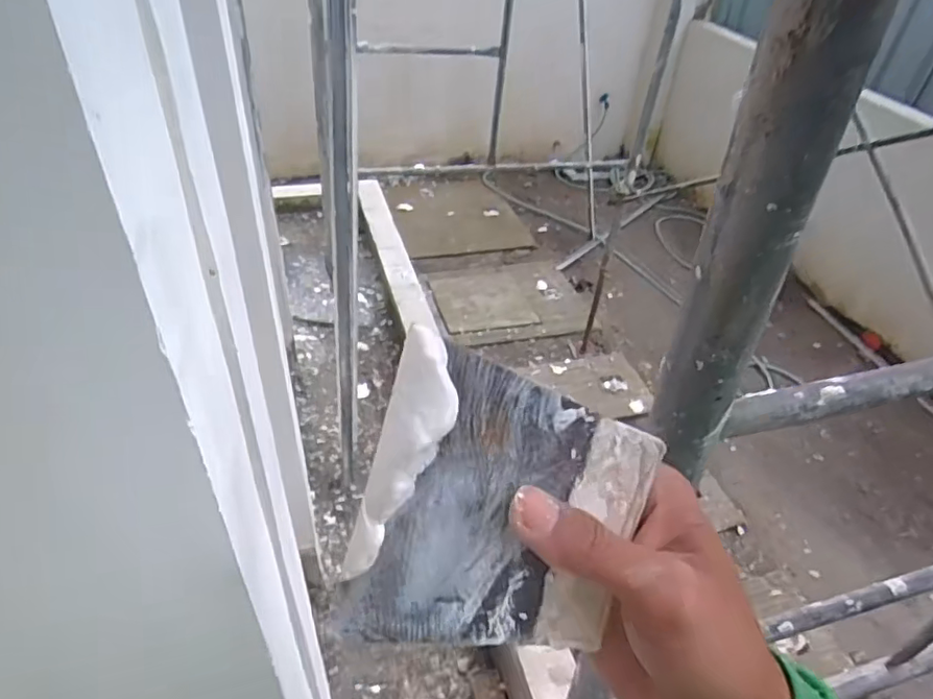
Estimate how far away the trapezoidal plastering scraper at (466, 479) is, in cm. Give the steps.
Endpoints: (460, 345), (376, 642)
Actual size: about 10.7 cm
Apparent size = sqrt((460 - 376)^2 + (642 - 345)^2) = 309 px
Focal length: about 610 px
Depth = focal length * actual size / apparent size = 610 * 10.7 / 309 = 21.1 cm
